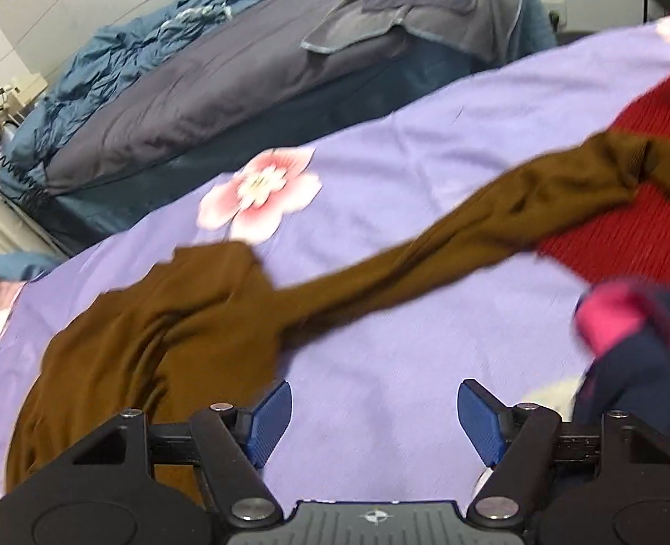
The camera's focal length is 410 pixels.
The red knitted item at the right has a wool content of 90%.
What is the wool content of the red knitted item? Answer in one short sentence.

Its wool content is 90%.

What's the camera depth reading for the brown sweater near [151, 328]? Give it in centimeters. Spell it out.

thirty-eight centimetres

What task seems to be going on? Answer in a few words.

Handling or folding clothes

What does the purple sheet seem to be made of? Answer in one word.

Fabric

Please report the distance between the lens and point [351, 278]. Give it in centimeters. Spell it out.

thirty-three centimetres

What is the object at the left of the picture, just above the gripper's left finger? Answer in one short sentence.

It is a brown sweater.

